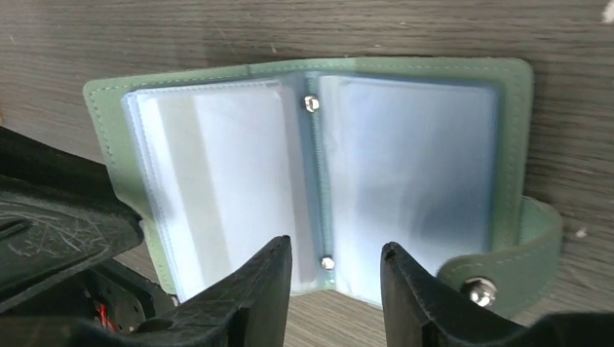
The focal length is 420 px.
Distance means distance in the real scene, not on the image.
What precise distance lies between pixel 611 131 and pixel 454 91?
0.142ft

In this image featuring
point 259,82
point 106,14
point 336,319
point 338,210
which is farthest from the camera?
point 106,14

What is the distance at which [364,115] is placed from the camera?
0.14 m

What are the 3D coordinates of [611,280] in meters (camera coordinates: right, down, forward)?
(0.092, 0.032, 0.117)

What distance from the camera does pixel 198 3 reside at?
0.19 meters

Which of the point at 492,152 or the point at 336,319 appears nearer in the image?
the point at 492,152

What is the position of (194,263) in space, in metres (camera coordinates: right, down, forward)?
(-0.044, 0.036, 0.169)

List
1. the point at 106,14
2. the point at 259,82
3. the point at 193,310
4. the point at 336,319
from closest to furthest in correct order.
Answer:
the point at 193,310 < the point at 259,82 < the point at 336,319 < the point at 106,14

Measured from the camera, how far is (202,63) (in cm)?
20.1

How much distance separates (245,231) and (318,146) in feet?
0.14

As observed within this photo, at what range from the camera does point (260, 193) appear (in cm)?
15.7

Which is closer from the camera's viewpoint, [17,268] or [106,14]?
[17,268]

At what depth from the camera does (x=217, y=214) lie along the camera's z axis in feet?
0.53

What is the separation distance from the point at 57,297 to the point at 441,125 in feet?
1.18

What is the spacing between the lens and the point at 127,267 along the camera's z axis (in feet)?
1.14

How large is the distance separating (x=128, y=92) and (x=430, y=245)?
115mm

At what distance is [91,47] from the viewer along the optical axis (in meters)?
0.26

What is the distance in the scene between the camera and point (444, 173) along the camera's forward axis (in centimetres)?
13.3

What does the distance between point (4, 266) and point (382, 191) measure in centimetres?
13.6

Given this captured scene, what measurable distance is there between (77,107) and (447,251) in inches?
10.37

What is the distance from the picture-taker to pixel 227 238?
164 mm

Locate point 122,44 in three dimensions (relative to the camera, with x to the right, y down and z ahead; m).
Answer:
(-0.097, -0.068, 0.236)

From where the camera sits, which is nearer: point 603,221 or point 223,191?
point 603,221
